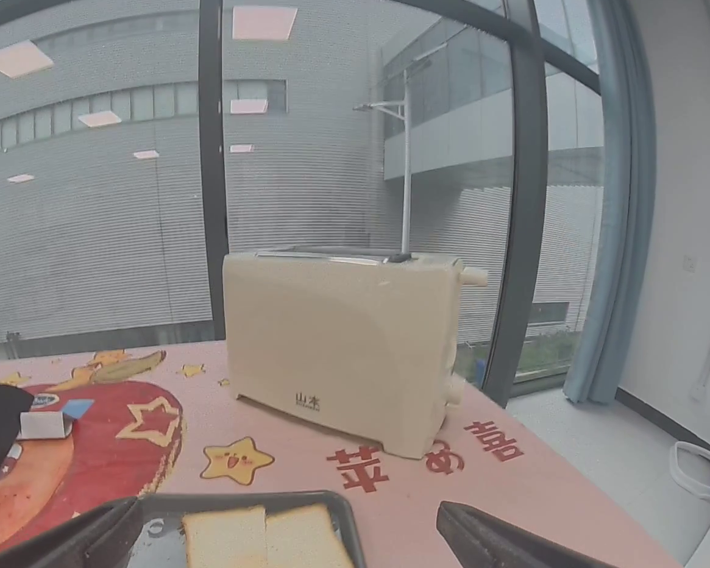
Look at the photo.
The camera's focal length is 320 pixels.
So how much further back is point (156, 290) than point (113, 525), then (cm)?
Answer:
Approximately 101.5 cm.
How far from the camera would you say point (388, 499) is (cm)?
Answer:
Estimated at 20.5 cm.
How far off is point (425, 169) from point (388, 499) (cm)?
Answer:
It comes to 131.7 cm.
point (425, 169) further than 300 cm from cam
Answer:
no
